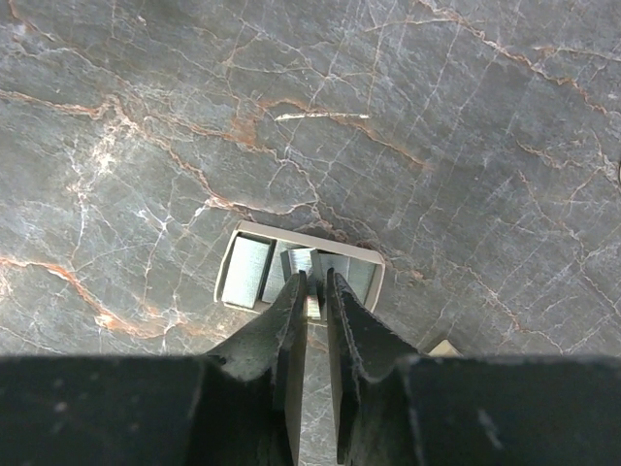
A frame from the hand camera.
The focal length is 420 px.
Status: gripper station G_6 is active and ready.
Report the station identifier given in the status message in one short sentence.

The station identifier is G_6.

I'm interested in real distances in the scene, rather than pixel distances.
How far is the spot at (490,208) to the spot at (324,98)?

7.7 cm

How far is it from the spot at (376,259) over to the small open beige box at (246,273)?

5.0 cm

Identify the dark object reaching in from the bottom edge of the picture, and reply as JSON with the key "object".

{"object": "two-fingered gripper"}

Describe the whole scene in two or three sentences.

A dark gripper with two fingers reaches in from the bottom of the view over a grey stone-like surface with white and rusty-brown veins. Between and around the fingertips is a small, shallow beige box holding pale grey rectangular pieces. Part of another small beige object shows near the gripper at the lower right.

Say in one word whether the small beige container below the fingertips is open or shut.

Open

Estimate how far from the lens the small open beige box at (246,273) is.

15.8 cm

